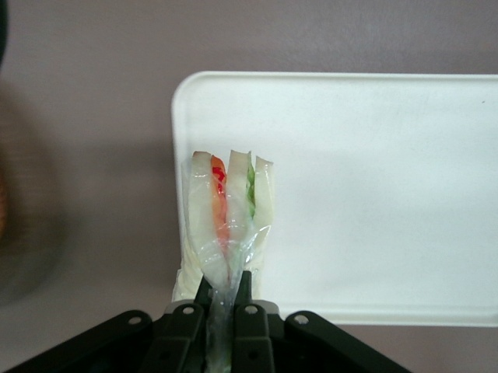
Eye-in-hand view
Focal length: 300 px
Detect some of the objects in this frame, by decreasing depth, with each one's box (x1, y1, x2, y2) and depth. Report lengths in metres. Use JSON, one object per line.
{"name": "brown round object", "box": [0, 175, 7, 238], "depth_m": 0.305}
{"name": "white tray", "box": [173, 72, 498, 326], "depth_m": 0.303}

